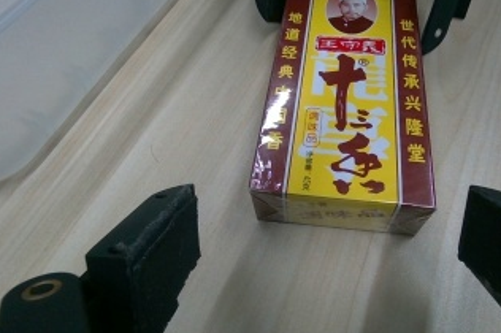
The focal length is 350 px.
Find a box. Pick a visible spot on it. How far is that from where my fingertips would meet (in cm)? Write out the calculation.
Where the fingertips would meet: at (329, 205), depth ≈ 11.4 cm
Box: at (343, 170), depth ≈ 11.2 cm
Forward = object depth − fingertip depth = 11.2 − 11.4 = -0.2 cm
Right of the fingertips ≈ 0.4 cm
Down from the fingertips ≈ -1.1 cm
Distance = √(forward² + right² + down²) = √((-0.2)² + 0.4² + (-1.1)²) = 1.2 cm
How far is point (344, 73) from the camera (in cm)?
13.1
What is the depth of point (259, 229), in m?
0.129
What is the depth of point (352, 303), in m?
0.116
